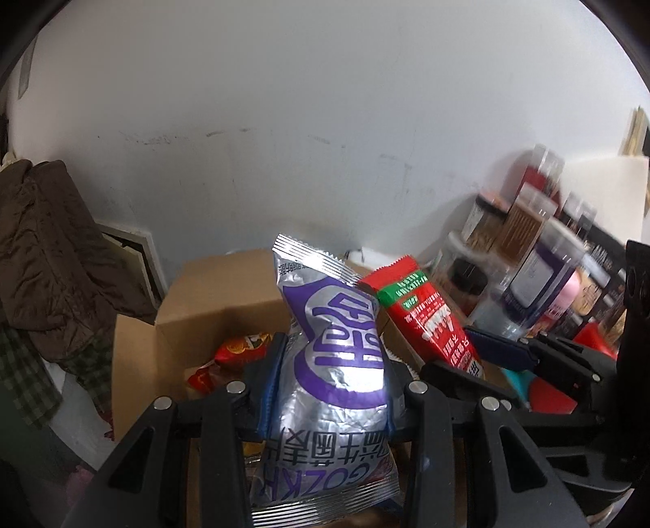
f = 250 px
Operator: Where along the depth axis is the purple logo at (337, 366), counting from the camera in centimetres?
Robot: Approx. 7.3 cm.
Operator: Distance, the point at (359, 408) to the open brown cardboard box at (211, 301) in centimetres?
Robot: Approx. 17.7 cm.
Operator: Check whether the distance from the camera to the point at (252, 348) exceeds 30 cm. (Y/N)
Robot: N.
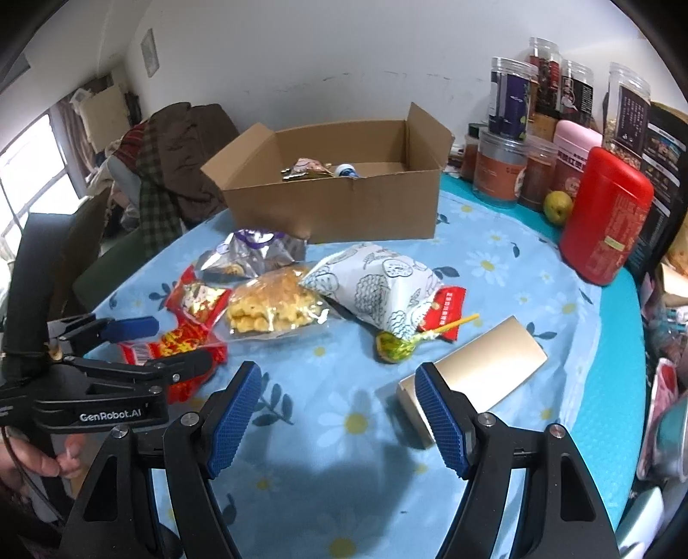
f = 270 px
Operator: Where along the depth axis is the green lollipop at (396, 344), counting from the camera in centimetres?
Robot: Approx. 17.9 cm.
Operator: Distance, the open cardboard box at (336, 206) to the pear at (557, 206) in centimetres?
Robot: Approx. 32.3 cm.
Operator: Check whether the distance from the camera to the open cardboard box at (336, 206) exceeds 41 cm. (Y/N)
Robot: N.
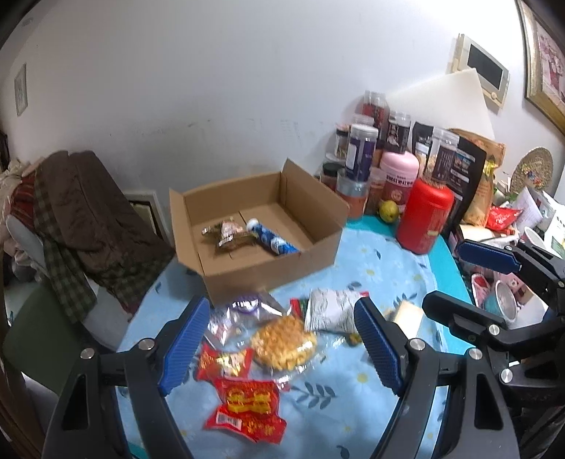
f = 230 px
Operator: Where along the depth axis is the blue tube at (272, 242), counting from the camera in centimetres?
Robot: Approx. 41.5 cm.
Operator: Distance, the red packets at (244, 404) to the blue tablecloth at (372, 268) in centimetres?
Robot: Approx. 32.4 cm.
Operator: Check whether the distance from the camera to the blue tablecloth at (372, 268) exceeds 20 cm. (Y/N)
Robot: Y.
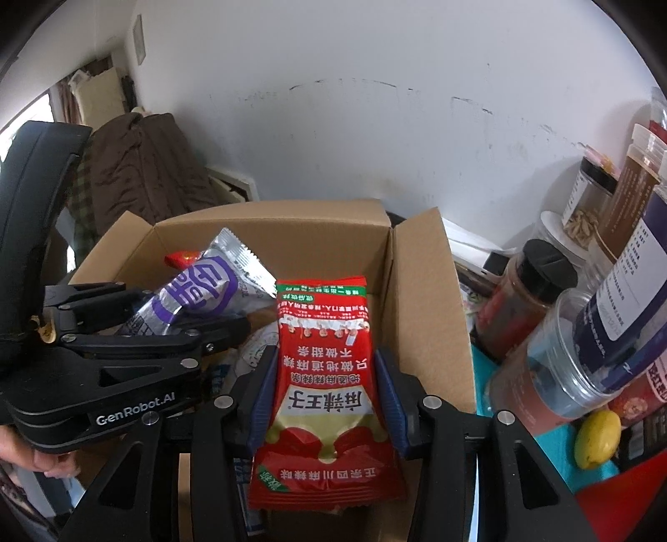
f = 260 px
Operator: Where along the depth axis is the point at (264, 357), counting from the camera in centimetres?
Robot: Approx. 10.6 cm.
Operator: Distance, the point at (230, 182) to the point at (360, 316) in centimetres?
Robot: Approx. 80.6 cm.
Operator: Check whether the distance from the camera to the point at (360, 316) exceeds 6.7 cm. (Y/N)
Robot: Y.
